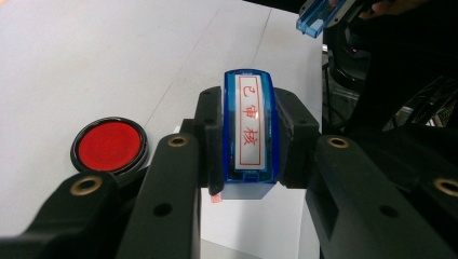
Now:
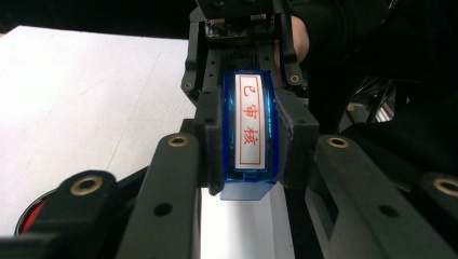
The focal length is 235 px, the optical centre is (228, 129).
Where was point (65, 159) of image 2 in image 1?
[118, 93]
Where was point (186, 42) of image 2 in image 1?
[246, 4]
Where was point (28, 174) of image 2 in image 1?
[85, 99]
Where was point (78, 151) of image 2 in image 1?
[130, 88]
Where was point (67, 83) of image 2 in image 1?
[127, 23]
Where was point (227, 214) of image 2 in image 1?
hidden
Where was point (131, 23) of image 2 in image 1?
out of view
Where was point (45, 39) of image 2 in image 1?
out of view
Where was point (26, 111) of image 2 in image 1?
[88, 42]
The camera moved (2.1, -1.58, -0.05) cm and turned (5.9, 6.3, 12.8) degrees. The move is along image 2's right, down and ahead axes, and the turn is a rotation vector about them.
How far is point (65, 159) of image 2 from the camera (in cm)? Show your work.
Match in image 1: (118, 93)
Lens distortion: small
With the camera's turn undone = (118, 93) rotated by (-5.9, -6.3, -12.8) degrees = (83, 145)
Disparity in x = 83 − 65 = 18 px
Pixels from centre = 83 − 228 = -145 px
Depth = (focal length × move right − pixels from centre × move ahead) ÷ disparity = (235 × 2.1 − (-145) × (-0.05)) ÷ 18 = (493.5 − 7.25) ÷ 18 = 486.25 ÷ 18 = 27.0 cm
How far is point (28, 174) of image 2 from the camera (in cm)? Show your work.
Match in image 1: (85, 99)
Lens distortion: small
With the camera's turn undone = (85, 99) rotated by (-5.9, -6.3, -12.8) degrees = (47, 160)
Disparity in x = 47 − 28 = 19 px
Pixels from centre = 47 − 228 = -181 px
Depth = (focal length × move right − pixels from centre × move ahead) ÷ disparity = (235 × 2.1 − (-181) × (-0.05)) ÷ 19 = (493.5 − 9.05) ÷ 19 = 484.45 ÷ 19 = 25.5 cm
